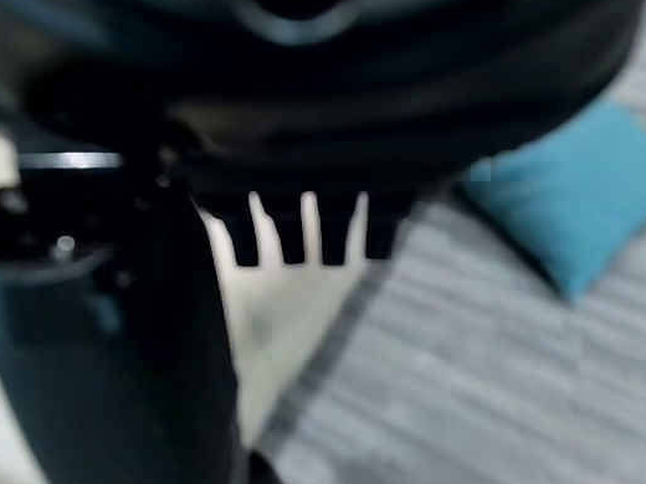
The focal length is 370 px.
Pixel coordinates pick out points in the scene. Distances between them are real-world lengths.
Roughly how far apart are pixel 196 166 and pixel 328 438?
0.603m

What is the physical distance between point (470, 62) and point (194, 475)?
0.324ft

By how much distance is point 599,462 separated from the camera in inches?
20.22

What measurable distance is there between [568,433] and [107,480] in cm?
67.3

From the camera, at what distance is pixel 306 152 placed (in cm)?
6.6

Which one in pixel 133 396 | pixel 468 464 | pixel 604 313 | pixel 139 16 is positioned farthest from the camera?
pixel 604 313

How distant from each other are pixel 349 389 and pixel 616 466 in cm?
40.3

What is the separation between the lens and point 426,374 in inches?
24.59

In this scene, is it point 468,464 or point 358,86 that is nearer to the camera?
point 358,86

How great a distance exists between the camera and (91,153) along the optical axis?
6.4 cm

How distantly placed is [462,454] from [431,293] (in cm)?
28.8

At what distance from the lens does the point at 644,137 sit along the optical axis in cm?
73.5

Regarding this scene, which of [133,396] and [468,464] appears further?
[468,464]

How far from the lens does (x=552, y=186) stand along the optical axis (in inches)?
26.66

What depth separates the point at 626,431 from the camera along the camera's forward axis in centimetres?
53.5

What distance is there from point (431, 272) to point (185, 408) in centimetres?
72.1

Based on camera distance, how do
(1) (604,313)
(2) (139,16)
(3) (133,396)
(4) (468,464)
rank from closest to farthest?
(2) (139,16), (3) (133,396), (4) (468,464), (1) (604,313)

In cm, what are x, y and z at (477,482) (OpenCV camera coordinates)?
(22.4, 34.9, 51.4)

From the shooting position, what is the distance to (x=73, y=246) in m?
0.063

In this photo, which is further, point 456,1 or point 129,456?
point 129,456

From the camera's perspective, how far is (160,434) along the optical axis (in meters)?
0.075

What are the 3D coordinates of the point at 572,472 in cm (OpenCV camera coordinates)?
(36.0, 33.3, 50.9)

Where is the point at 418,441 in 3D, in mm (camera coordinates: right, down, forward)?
(147, 310, 558)
